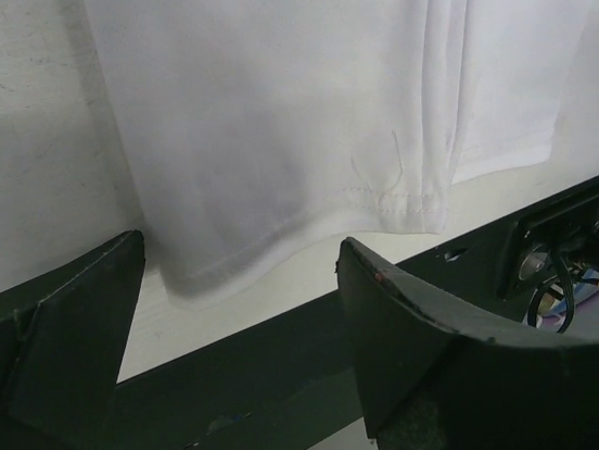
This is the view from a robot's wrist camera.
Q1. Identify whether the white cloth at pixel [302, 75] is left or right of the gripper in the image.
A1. right

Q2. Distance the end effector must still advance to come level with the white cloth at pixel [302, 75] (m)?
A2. 0.048 meters

